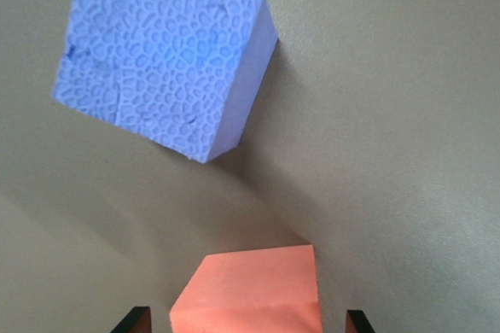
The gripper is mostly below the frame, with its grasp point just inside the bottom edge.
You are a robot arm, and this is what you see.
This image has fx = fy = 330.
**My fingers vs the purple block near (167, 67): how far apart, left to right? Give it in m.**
Left 0.024 metres.

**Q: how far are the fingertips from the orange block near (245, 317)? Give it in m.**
Approximately 0.033 metres.

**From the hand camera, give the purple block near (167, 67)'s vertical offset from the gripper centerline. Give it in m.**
Up 0.111 metres.

